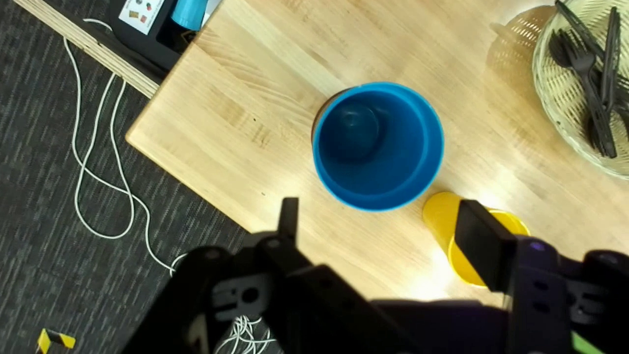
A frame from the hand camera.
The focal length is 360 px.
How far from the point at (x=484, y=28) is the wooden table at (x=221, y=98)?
About 341 mm.
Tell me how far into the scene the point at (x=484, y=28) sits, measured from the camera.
About 449 mm.
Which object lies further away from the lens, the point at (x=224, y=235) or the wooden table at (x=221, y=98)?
The point at (x=224, y=235).
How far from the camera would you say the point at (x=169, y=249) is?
About 1542 mm.
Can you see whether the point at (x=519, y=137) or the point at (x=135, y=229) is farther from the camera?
The point at (x=135, y=229).
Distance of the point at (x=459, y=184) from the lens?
About 489 mm.
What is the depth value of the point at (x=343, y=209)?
About 494 mm.
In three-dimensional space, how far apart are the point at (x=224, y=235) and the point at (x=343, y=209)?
About 1142 mm.
